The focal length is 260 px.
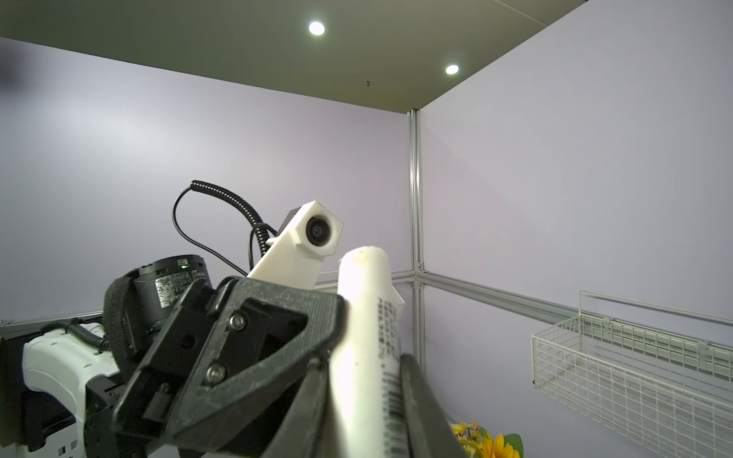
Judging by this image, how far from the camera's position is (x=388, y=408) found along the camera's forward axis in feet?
0.222

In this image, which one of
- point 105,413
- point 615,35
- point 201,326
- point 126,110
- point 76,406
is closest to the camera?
point 201,326

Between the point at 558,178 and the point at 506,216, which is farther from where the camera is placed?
the point at 506,216

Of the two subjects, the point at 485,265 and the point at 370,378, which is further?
the point at 485,265

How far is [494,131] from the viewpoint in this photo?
644 millimetres

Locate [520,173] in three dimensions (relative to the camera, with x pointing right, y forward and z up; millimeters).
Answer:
(363, 590, 108)

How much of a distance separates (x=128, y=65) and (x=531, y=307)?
3.450 ft

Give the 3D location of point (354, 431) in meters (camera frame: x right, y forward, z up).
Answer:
(-0.002, 0.062, -0.046)

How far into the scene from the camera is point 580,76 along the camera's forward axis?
47.7cm

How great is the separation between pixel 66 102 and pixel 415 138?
35.60 inches

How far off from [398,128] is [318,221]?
80.0 cm

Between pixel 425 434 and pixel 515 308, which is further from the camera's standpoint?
pixel 515 308

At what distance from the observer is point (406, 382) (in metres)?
0.071

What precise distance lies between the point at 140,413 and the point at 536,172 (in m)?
0.674

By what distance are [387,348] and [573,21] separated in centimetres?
68.6

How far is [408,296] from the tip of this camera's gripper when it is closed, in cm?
87.3

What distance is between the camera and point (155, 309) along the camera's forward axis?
183 mm

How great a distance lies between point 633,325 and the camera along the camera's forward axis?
1.368 ft

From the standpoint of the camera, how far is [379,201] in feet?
2.872

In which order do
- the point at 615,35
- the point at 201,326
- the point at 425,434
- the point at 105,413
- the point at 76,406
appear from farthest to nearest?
the point at 615,35, the point at 76,406, the point at 105,413, the point at 201,326, the point at 425,434

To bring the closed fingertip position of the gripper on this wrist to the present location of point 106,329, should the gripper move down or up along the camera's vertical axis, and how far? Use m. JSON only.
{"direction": "down", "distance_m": 0.021}

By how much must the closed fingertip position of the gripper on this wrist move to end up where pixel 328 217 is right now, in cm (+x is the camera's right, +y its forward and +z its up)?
(-2.6, 10.0, 5.5)

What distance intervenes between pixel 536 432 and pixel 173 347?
0.772 m

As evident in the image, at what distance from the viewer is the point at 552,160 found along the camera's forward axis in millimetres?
526

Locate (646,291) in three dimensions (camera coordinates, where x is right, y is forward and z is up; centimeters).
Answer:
(45.3, 40.8, -10.1)

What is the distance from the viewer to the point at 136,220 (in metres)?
0.596

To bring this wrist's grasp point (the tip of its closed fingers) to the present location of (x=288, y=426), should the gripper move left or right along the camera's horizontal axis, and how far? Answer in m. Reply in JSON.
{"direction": "left", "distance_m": 0.017}
